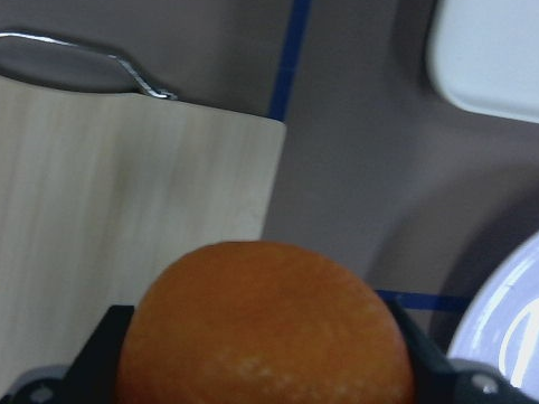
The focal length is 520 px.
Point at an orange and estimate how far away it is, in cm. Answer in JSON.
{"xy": [265, 325], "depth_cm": 10.9}
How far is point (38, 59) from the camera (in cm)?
24.4
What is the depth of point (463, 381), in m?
0.106
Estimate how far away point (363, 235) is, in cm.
29.6
